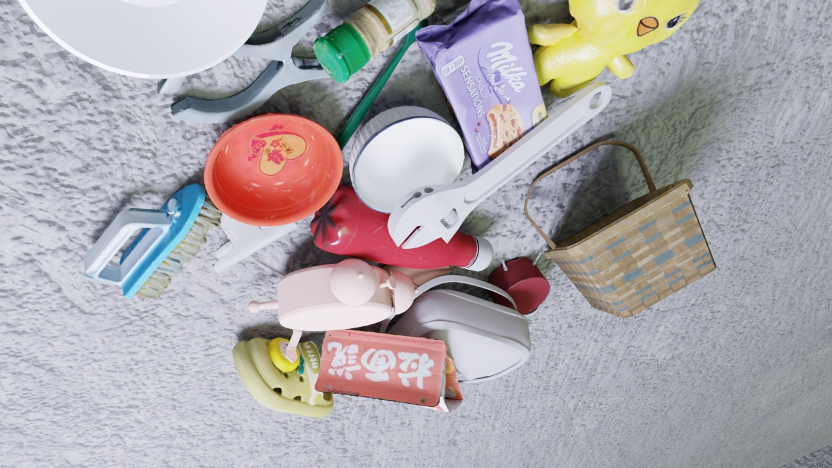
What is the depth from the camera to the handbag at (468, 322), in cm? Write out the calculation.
Edges: (418, 287), (526, 361)
True size across the line of sight ≈ 18.9 cm
Size in the image = √((526 − 418)² + (361 − 287)²) = 131 px
Focal length ≈ 600 px
Distance from the camera = focal length × true size ÷ size in the image = 600 × 18.9 ÷ 131 = 86.6 cm
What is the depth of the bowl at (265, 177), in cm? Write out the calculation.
Edges: (204, 170), (343, 170)
True size across the line of sight ≈ 13.5 cm
Size in the image = 343 − 204 = 139 px
Distance from the camera = focal length × true size ÷ size in the image = 600 × 13.5 ÷ 139 = 58.3 cm
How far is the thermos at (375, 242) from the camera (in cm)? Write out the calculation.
Edges: (320, 208), (480, 271)
True size across the line of sight ≈ 20.1 cm
Size in the image = √((480 − 320)² + (271 − 208)²) = 172 px
Distance from the camera = focal length × true size ÷ size in the image = 600 × 20.1 ÷ 172 = 70.1 cm
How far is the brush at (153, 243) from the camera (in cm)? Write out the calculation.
Edges: (200, 184), (113, 284)
True size across the line of sight ≈ 12.9 cm
Size in the image = √((200 − 113)² + (284 − 184)²) = 133 px
Distance from the camera = focal length × true size ÷ size in the image = 600 × 12.9 ÷ 133 = 58.2 cm
